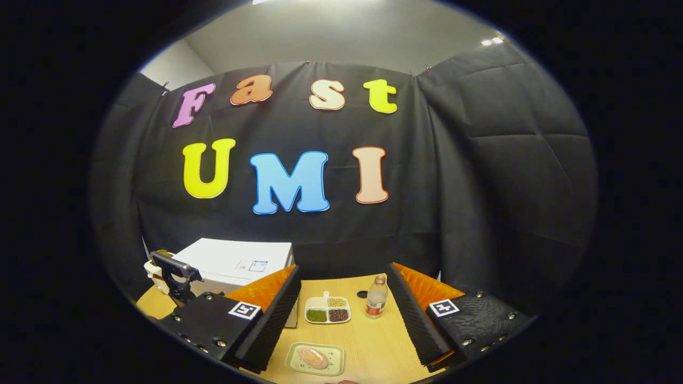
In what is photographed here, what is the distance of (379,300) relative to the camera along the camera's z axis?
38.6cm

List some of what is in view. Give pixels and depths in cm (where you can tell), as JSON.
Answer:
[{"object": "plastic bottle", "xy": [376, 304], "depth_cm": 38.7}, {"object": "small greenish tray", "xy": [333, 367]}, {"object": "food", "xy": [312, 357]}, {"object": "microwave", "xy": [235, 264], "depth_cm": 37.6}]

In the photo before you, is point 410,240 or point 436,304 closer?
point 436,304

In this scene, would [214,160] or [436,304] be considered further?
[214,160]

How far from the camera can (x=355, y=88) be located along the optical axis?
2.370 ft

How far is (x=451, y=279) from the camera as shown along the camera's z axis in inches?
21.06

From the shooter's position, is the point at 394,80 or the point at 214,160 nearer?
the point at 214,160

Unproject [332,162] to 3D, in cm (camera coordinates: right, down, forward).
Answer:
(-4.4, -16.4, 73.3)

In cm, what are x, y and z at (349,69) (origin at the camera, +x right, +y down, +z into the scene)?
(4.3, -80.7, 70.8)

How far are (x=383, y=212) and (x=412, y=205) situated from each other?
0.505 feet

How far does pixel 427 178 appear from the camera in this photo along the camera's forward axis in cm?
73.6

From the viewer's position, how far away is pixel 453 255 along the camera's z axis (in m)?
0.551

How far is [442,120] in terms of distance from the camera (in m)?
0.622

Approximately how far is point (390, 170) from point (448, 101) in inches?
19.62

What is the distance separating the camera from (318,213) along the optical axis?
0.734 meters

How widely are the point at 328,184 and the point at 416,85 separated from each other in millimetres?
831

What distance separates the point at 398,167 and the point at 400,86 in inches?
21.87

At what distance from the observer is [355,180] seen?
2.480 feet
